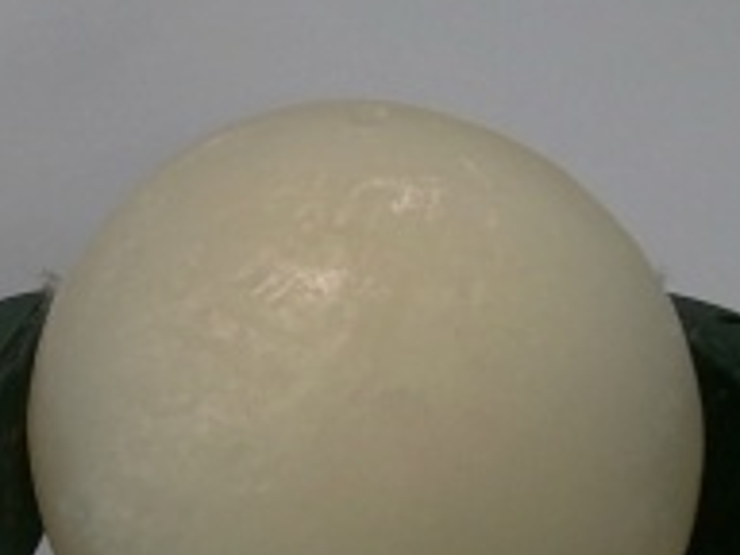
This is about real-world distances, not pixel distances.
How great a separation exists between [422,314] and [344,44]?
0.148 m

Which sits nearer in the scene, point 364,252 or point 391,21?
point 364,252

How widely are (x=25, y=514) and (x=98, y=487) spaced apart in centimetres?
1.5

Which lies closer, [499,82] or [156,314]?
[156,314]

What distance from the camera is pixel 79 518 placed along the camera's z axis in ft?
0.229

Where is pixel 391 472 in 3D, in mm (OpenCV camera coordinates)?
(1, 16, 67)

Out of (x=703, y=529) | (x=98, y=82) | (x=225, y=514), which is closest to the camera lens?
(x=225, y=514)

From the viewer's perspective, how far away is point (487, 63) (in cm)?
20.8

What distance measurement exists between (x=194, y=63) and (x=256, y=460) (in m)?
0.150

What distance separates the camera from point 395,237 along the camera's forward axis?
0.072 metres

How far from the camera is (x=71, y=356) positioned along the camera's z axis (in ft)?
0.240

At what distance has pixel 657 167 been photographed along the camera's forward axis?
200mm

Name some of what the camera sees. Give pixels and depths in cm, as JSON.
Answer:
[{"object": "cream ball", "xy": [364, 425], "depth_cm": 6.7}]

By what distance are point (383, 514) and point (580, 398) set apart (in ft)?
0.064

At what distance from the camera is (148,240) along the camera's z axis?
0.075 metres

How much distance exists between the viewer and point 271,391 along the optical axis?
0.068m

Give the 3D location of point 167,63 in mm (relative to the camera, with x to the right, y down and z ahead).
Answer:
(-49, -51, 196)

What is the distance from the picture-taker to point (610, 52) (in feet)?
0.702
